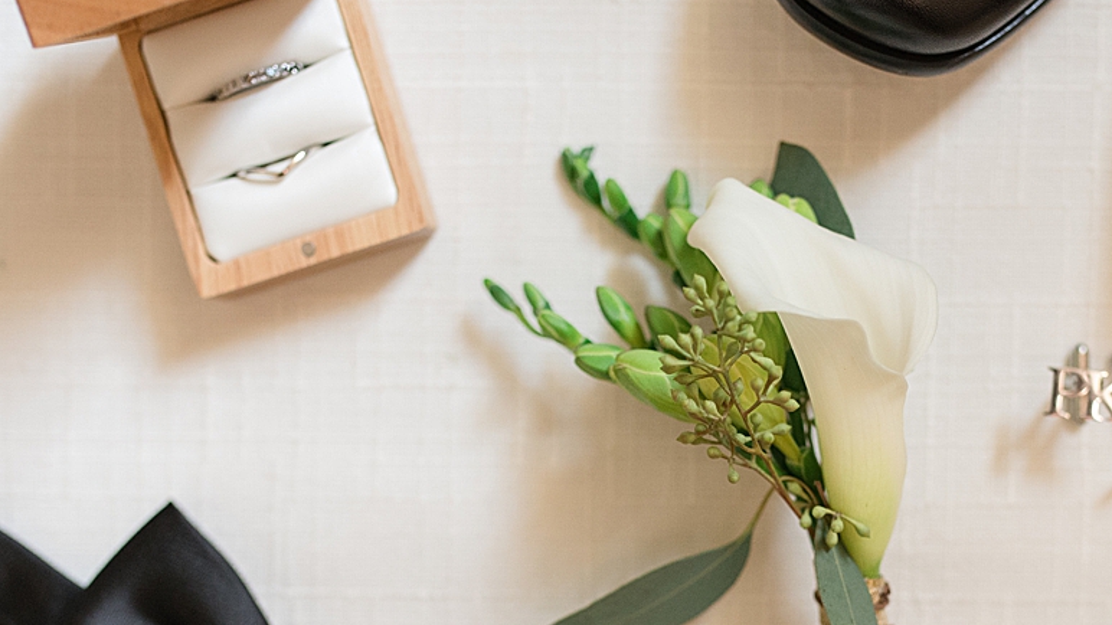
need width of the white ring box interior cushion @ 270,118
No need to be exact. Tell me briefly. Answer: The white ring box interior cushion @ 270,118 has a width of 4 cm.
